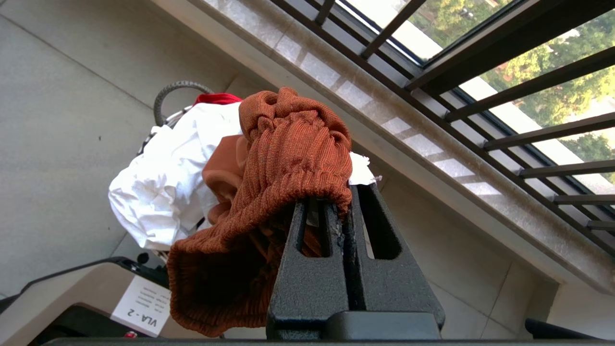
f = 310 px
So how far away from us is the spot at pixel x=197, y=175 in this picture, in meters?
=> Somewhere near 0.528 m.
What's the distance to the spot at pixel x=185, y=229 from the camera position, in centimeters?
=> 57.0 cm, roughly.
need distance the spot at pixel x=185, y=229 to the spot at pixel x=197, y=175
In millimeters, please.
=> 114 mm
